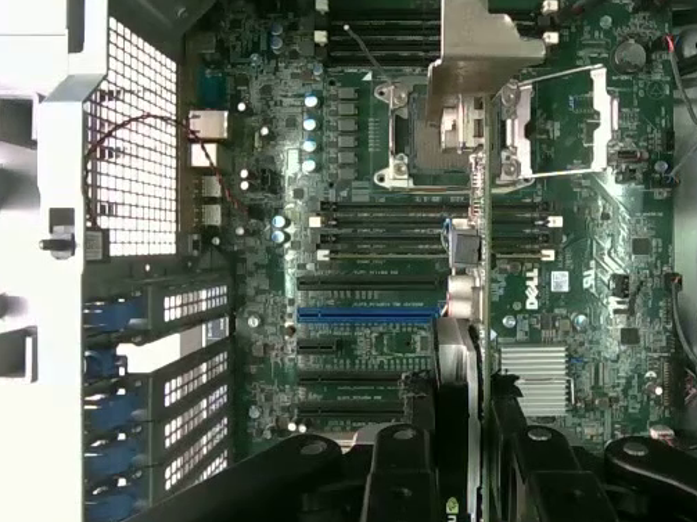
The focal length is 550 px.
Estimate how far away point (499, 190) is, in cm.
35.2
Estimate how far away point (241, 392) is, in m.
0.35
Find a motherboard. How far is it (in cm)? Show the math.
Position in the image: (348, 236)
Opposite edges: (205, 230), (671, 218)
Size in pixels = √((671 − 205)² + (230 − 218)²) = 466 px
True size ≈ 30.0 cm
Distance = focal length × true size / size in pixels = 550 × 30.0 / 466 = 35.4 cm
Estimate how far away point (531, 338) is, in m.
0.35
